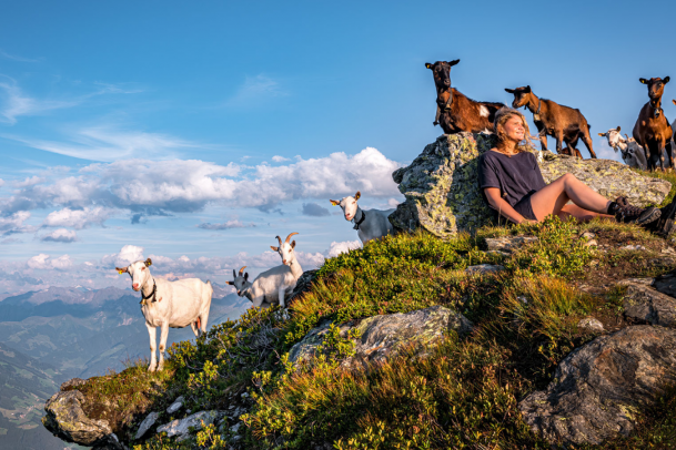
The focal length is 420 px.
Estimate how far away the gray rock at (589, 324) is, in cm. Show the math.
Opposite edges: (579, 320), (604, 329)
Actual size ≈ 28.8 cm
Apparent size = √((604 - 579)² + (329 - 320)²) = 27 px
Depth = focal length × actual size / apparent size = 420 × 28.8 / 27 = 448.0 cm
